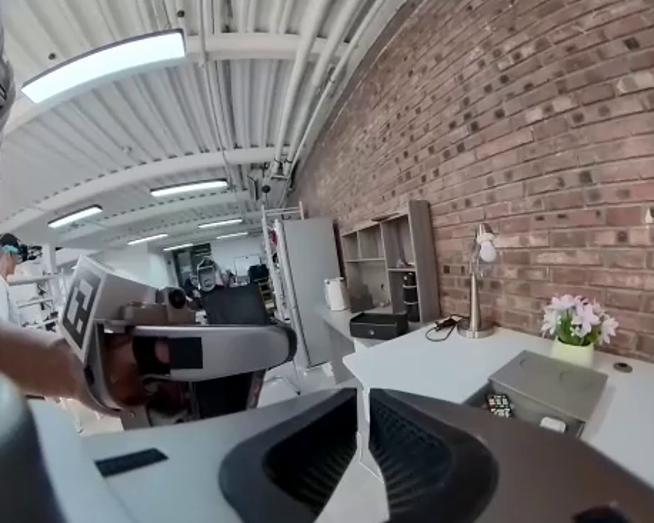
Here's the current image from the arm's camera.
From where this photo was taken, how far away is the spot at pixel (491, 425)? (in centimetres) ~5.3 centimetres
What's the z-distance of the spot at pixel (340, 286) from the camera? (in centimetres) ~151.1 centimetres
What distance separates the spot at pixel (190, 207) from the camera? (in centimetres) ~411.8 centimetres
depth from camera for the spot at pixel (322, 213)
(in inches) ~107.1 inches
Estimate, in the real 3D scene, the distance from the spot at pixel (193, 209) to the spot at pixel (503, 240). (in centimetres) ~508.7 centimetres
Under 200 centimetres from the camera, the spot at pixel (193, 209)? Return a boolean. False
